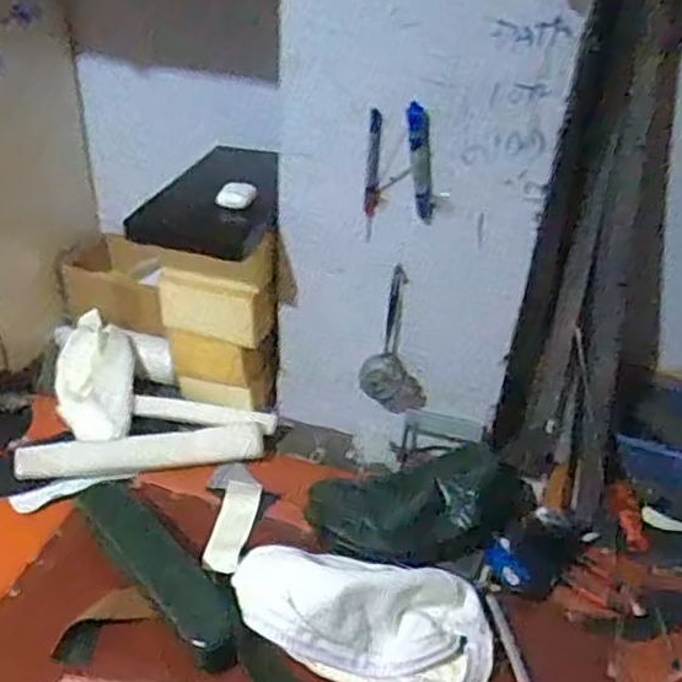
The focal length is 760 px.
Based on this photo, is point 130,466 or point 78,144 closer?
point 130,466

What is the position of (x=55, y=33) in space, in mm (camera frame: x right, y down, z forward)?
(-421, -453, 1103)

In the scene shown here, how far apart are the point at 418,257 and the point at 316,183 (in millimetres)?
158

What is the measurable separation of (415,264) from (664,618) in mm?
513

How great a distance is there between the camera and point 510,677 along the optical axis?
32.08 inches

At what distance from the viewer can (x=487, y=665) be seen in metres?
0.81

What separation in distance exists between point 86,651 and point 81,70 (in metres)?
0.84

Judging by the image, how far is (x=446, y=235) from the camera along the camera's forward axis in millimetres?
950

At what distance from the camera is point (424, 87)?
83.2cm

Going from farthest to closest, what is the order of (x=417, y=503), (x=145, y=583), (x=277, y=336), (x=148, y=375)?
(x=148, y=375) → (x=277, y=336) → (x=417, y=503) → (x=145, y=583)

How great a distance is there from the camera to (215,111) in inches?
46.18

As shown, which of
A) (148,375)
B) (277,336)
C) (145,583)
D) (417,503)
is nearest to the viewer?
(145,583)

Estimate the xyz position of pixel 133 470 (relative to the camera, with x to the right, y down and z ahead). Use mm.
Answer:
(-284, 177, 1017)

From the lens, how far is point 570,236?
3.528 feet

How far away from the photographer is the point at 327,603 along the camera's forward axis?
79.6 cm

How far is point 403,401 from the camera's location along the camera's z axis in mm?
1064

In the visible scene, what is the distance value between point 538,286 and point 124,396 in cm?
61.2

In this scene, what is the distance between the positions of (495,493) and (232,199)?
0.54 metres

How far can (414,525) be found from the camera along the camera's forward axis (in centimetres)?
92.0

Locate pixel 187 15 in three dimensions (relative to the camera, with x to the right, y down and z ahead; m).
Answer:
(-0.207, -0.436, 1.015)

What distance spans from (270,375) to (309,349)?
0.229 ft

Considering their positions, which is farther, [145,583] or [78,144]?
[78,144]

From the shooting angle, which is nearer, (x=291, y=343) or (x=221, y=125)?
(x=291, y=343)
